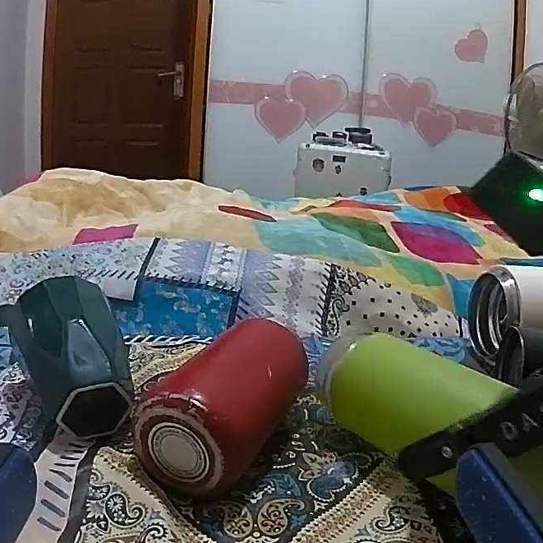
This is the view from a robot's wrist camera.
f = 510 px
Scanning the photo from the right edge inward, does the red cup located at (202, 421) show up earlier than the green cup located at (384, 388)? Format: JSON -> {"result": "no"}
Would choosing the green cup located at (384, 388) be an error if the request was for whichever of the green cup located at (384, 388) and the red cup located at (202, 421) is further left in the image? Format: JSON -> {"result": "yes"}
